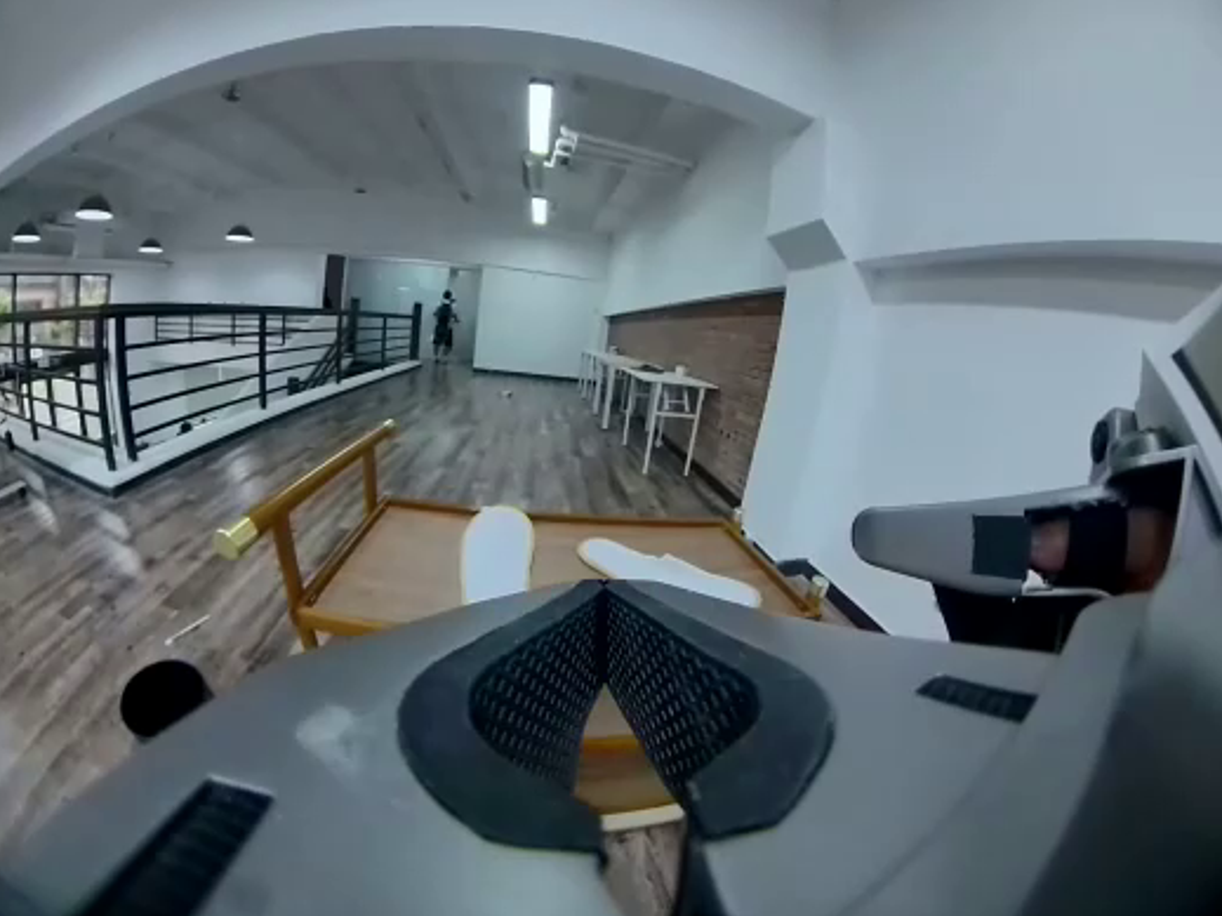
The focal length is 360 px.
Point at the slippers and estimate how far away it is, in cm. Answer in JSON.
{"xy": [497, 552], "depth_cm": 47.1}
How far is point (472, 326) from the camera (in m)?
5.558
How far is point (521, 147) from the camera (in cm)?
361.9
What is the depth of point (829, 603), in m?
1.303
